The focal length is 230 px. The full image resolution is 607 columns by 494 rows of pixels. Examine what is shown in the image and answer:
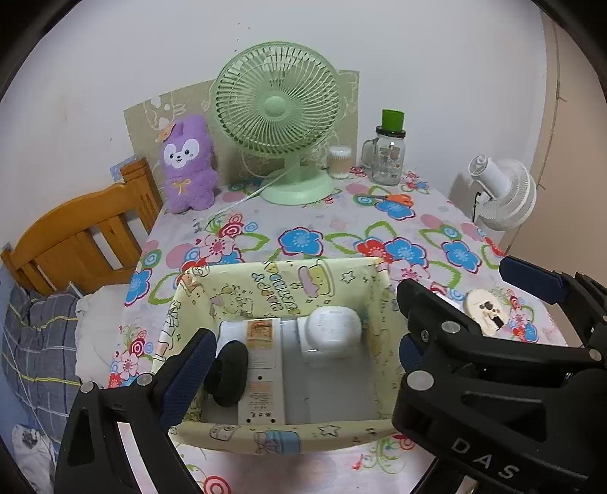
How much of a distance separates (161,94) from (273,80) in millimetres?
328

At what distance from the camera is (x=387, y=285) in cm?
19.2

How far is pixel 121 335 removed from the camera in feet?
0.85

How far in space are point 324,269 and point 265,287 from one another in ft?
0.20

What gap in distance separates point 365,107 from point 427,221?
357 millimetres

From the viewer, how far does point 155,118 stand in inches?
15.44

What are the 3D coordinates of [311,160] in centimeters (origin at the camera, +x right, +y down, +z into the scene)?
(1.5, -28.6, 58.8)

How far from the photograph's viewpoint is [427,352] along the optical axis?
0.06 meters

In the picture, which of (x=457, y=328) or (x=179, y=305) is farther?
(x=179, y=305)

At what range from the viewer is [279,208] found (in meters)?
0.47

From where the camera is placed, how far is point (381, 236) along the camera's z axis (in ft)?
1.28

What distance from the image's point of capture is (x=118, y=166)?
428mm

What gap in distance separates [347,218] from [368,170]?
20.9 cm

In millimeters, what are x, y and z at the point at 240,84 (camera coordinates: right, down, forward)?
(-101, -279, 270)

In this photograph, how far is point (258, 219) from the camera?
44.2 cm

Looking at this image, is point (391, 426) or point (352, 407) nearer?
point (391, 426)

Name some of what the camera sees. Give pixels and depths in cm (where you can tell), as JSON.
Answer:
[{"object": "green fan", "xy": [279, 121], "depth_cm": 31.5}, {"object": "yellow patterned storage box", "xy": [283, 288], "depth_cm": 23.1}, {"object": "floral tablecloth", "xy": [342, 228], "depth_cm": 40.9}, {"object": "glass jar", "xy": [387, 157]}, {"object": "purple plush toy", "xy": [187, 163], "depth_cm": 42.0}, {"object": "white power strip", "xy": [262, 364], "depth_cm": 21.3}]

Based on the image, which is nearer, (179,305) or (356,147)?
(179,305)
